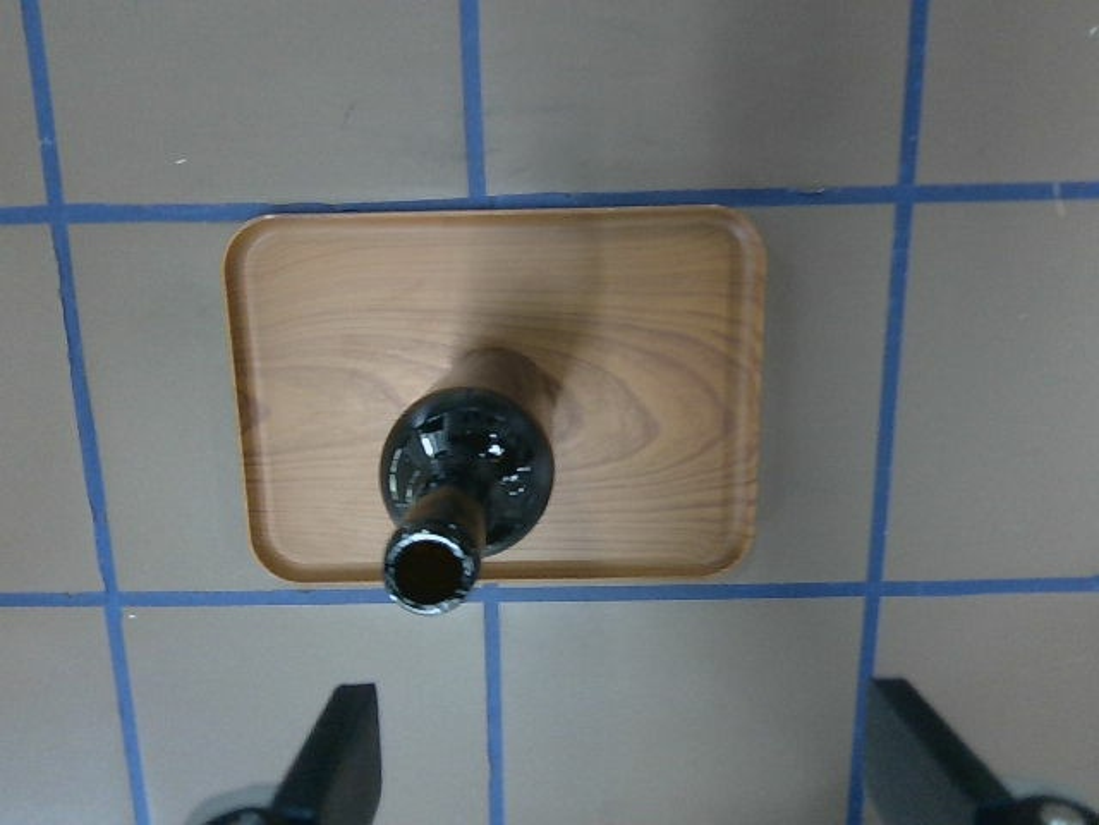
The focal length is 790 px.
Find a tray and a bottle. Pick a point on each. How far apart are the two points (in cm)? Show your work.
Tray: at (636, 305), depth ≈ 46.4 cm
Bottle: at (467, 456), depth ≈ 30.5 cm
Difference in the image plane ≈ 11.3 cm
Depth difference = 46.4 - 30.5 = 15.9 cm
Straight-line distance = √(difference in the image plane² + depth difference²) = √(11.3² + 15.9²) = 19.5 cm
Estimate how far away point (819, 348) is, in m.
0.471
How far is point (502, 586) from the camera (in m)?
0.506
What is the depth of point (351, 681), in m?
0.521
